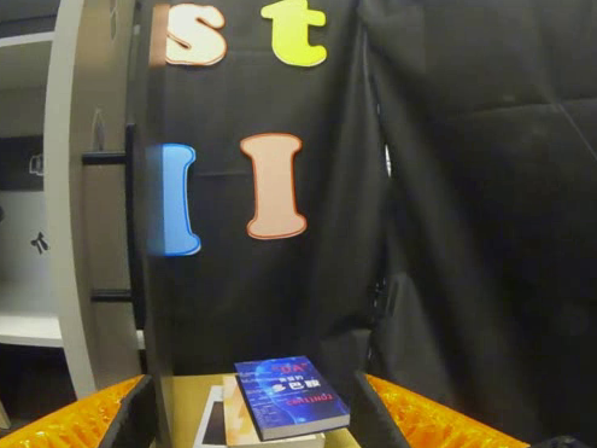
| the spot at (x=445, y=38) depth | 71.6 cm |
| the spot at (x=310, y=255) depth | 104.4 cm |
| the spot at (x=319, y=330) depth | 105.9 cm |
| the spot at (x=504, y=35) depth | 57.3 cm |
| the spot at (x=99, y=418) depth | 10.2 cm |
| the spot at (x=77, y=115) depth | 19.1 cm |
